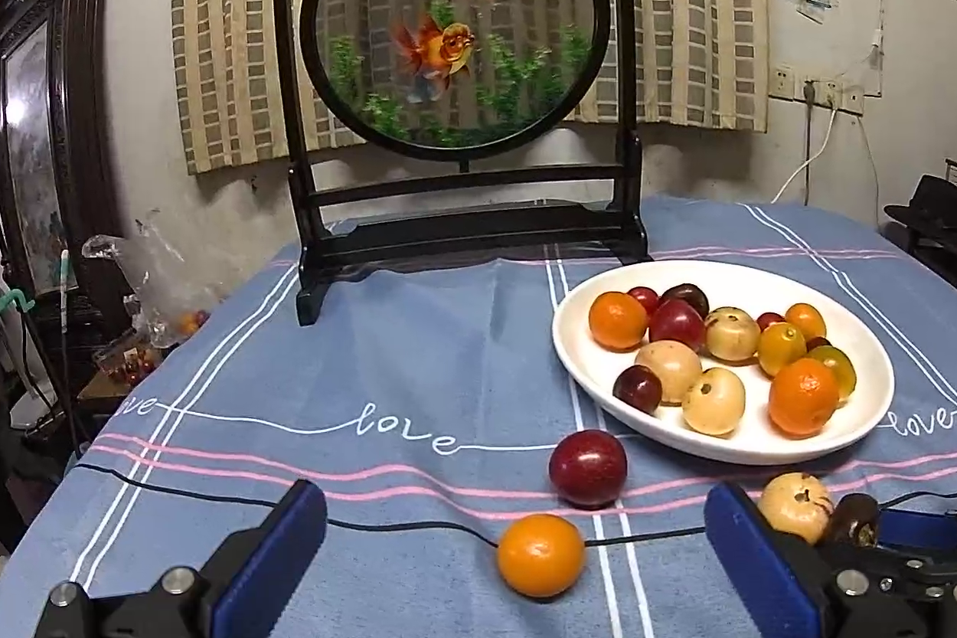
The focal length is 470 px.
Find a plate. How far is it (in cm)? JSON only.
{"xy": [869, 413], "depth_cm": 23.2}
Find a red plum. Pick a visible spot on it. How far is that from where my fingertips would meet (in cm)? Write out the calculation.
Where the fingertips would meet: pixel (512, 470), depth: about 13.1 cm
Red plum: pixel (589, 467), depth: about 21.9 cm
Ahead = object depth - fingertip depth = 21.9 - 13.1 = 8.8 cm
Right of the fingertips: about 3.7 cm
Down from the fingertips: about 2.3 cm
Distance = sqrt(ahead^2 + right^2 + down^2) = sqrt(8.8^2 + 3.7^2 + 2.3^2) = 9.8 cm
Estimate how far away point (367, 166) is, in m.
1.067
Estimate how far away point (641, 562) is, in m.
0.201
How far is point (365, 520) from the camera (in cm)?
22.4
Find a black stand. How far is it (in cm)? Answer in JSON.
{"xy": [464, 92], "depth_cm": 40.9}
